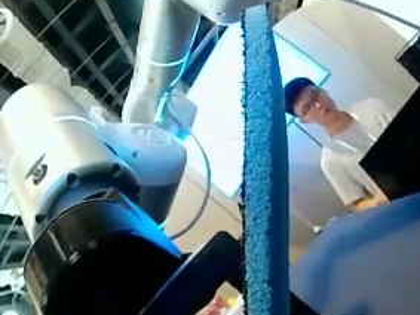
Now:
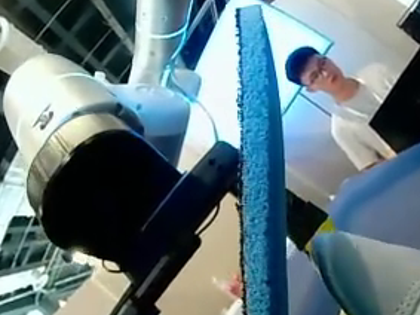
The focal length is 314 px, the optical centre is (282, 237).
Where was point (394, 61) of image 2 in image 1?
[389, 97]
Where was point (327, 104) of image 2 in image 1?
[319, 135]
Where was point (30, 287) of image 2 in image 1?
[8, 287]
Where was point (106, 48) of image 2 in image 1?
[105, 53]
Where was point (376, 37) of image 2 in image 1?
[373, 70]
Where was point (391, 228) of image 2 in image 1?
[375, 285]
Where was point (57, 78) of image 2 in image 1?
[54, 119]
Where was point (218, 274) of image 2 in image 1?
hidden
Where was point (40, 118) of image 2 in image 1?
[34, 170]
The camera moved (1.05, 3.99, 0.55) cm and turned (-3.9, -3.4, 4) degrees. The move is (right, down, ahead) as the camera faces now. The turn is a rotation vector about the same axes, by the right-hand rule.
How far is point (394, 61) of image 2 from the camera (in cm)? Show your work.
Match in image 1: (389, 97)
Lens distortion: too large to triangulate
Depth by eye ≈ 204.9 cm
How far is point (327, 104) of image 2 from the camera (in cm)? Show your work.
Match in image 1: (319, 135)
Lens distortion: too large to triangulate
Depth by eye ≈ 197.8 cm
